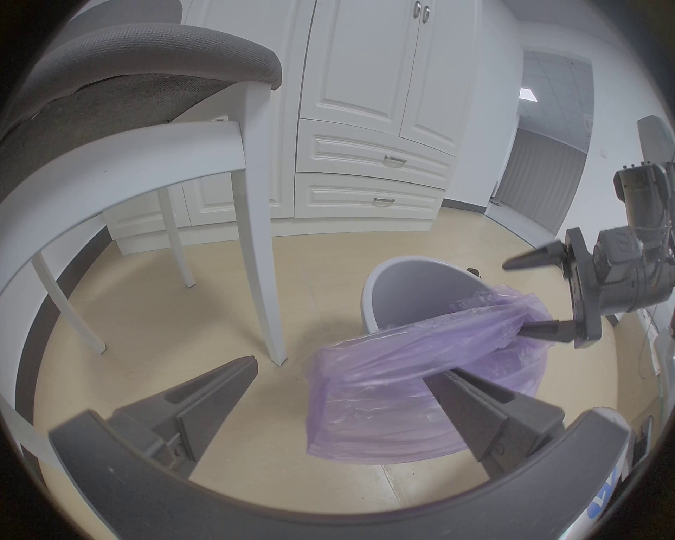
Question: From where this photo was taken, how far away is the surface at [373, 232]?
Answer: Around 89.0cm.

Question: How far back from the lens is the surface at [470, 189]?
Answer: Around 163.7cm.

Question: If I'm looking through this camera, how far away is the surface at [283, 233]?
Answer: Around 74.1cm.

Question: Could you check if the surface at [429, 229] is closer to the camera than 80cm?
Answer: No.

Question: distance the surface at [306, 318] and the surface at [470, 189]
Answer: Around 222.0cm.

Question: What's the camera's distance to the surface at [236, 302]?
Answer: Around 44.3cm.

